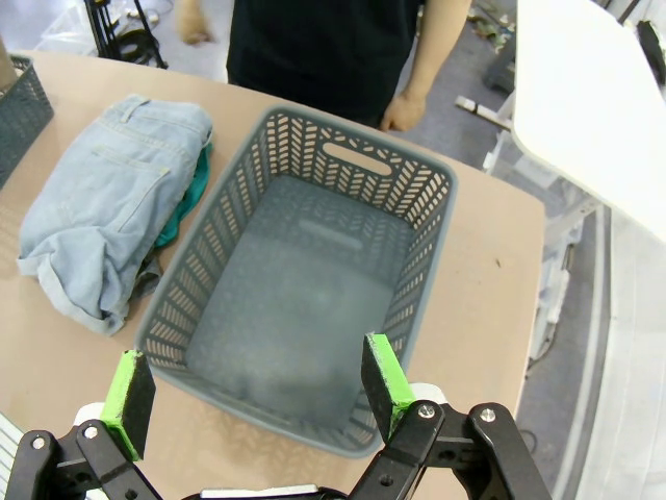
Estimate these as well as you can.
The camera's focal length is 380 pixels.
Does the white table at (593, 116) appear closer to the camera than the point at (51, 177) in this picture?
Options: Yes | No
No

Does the point at (170, 35) appear closer to the camera than the point at (264, 278) in this picture?
Options: Yes | No
No

Does the point at (561, 110) appear closer to the camera than the point at (449, 339) in this picture?
Options: Yes | No
No

Does the point at (66, 346) appear closer to the camera than the point at (617, 391) in this picture?
Options: Yes | No
Yes

Tell me the distance between the point at (66, 346) and the white table at (593, 116).
Options: 1.881 m | 1.064 m | 3.327 m
1.064 m

How far apart are the point at (170, 35) and the point at (449, 339) in real space, point to point?
Options: 2.195 m | 1.346 m | 0.826 m | 3.578 m
2.195 m

Please determine how far apart the point at (617, 391) and the point at (561, 110) are.
Options: 2.465 m | 1.237 m
1.237 m

